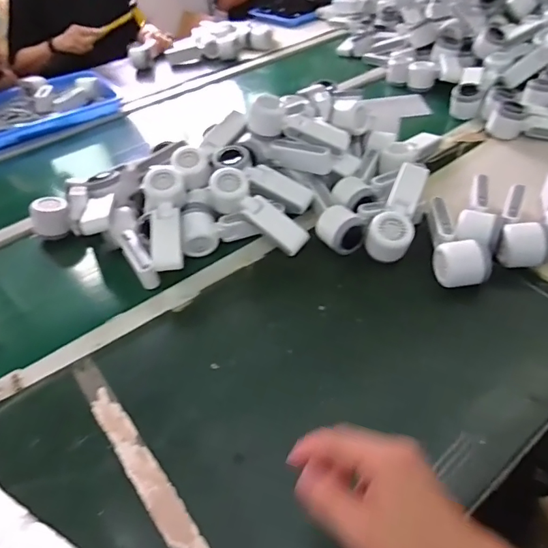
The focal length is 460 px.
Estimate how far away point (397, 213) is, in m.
0.632
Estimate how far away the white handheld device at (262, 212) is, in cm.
68.7
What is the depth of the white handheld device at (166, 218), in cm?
66.3
